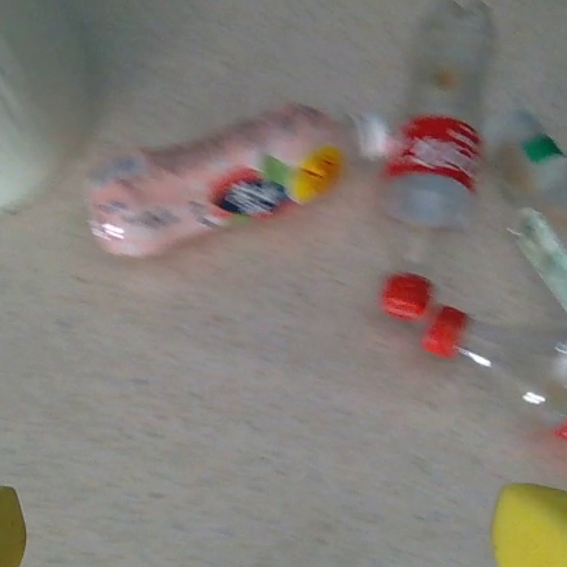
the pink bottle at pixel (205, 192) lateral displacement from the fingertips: left: 0.030 meters
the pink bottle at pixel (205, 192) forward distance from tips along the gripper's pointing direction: 0.279 meters
